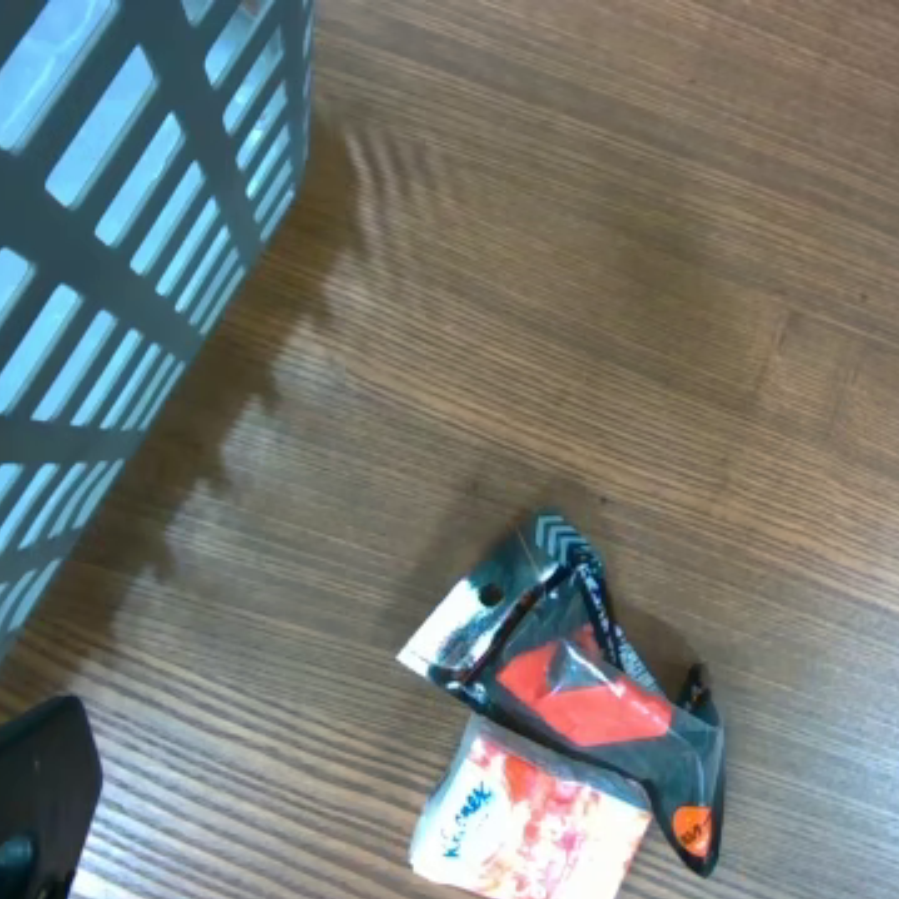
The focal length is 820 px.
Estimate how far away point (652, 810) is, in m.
0.30
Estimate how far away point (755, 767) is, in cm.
32.8
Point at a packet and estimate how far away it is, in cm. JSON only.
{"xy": [519, 647], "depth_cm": 30.2}
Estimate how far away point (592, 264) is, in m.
0.33
